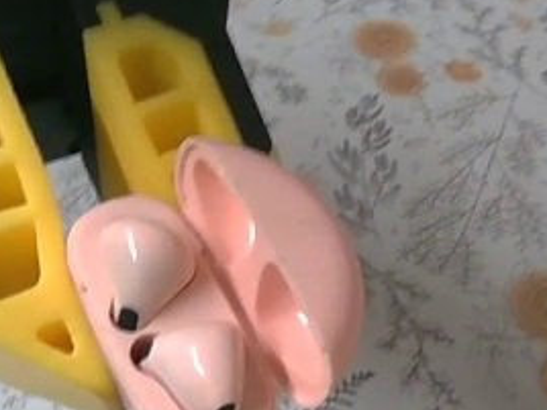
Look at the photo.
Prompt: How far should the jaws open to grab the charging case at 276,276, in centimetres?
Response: Just about 4.1 cm.

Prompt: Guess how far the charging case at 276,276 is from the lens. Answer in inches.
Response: Its depth is about 4.7 in.

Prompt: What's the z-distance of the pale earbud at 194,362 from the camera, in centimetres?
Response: Around 11.5 cm.

